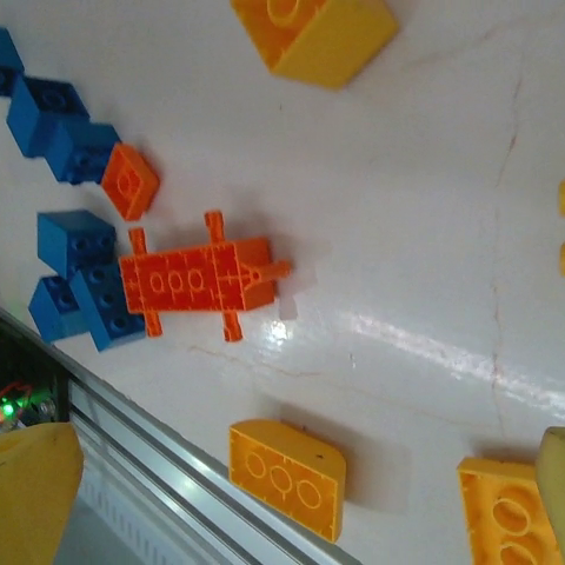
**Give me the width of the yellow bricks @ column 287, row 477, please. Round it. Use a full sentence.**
Edge to edge, the yellow bricks @ column 287, row 477 spans 4 centimetres.

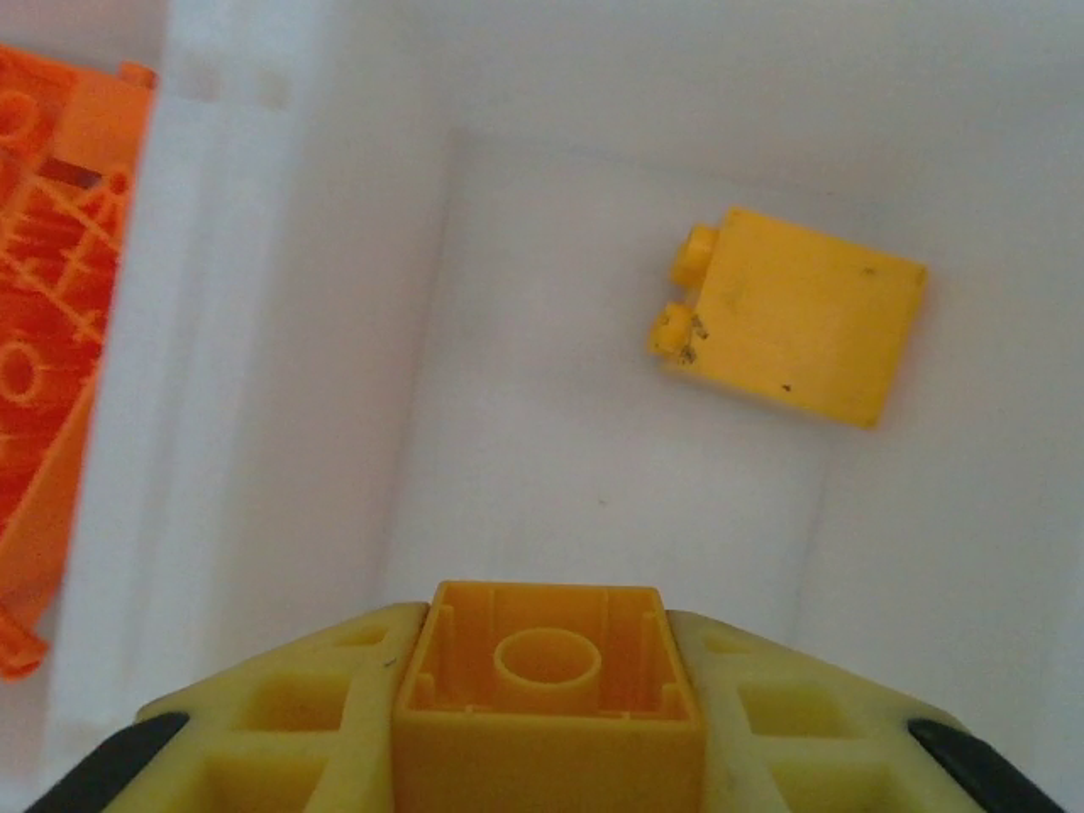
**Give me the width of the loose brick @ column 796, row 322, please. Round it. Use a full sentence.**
Edge to edge, the loose brick @ column 796, row 322 spans 3 centimetres.

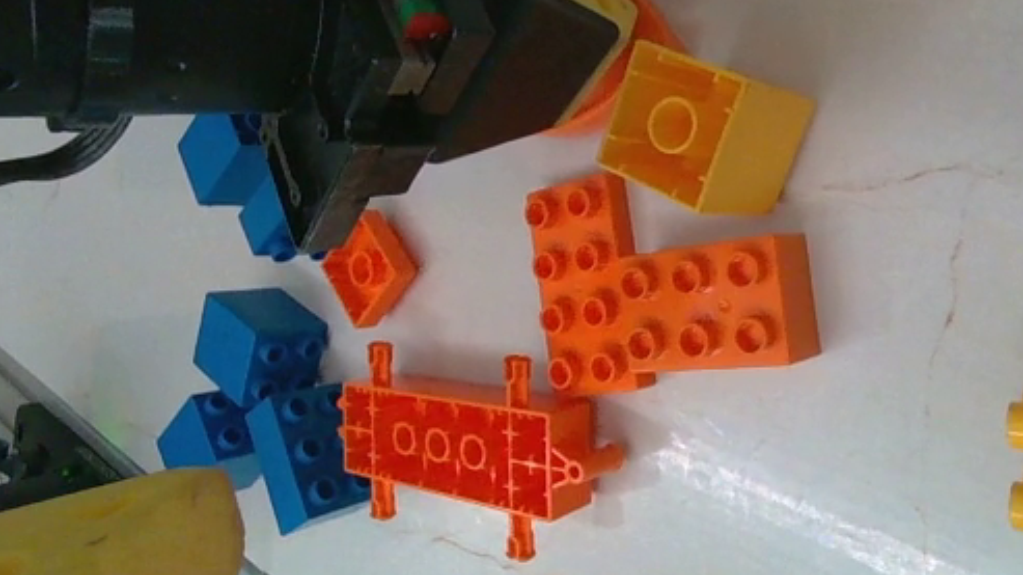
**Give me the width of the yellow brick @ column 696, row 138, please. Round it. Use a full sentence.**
Edge to edge, the yellow brick @ column 696, row 138 spans 3 centimetres.

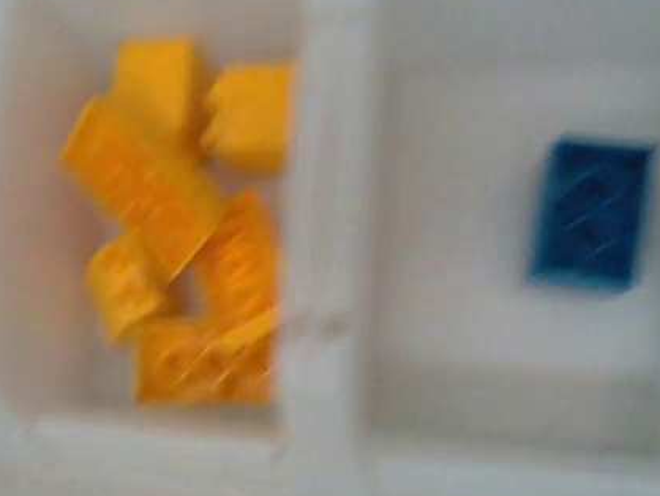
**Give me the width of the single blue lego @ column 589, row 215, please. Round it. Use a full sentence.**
Edge to edge, the single blue lego @ column 589, row 215 spans 3 centimetres.

